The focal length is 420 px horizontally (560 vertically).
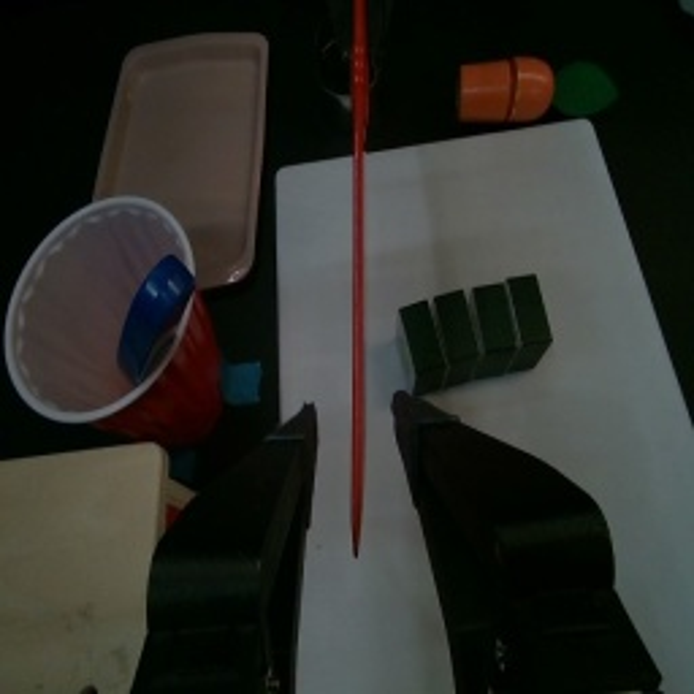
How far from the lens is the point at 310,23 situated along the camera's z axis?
466mm

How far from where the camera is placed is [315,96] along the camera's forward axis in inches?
16.91

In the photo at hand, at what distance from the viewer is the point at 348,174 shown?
39.8 cm

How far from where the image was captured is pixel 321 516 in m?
0.301

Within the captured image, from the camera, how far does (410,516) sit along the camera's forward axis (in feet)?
0.969

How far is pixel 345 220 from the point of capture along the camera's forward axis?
383 millimetres

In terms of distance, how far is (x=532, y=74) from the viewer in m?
0.369

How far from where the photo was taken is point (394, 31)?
46.3 centimetres

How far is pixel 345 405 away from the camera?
1.076 ft
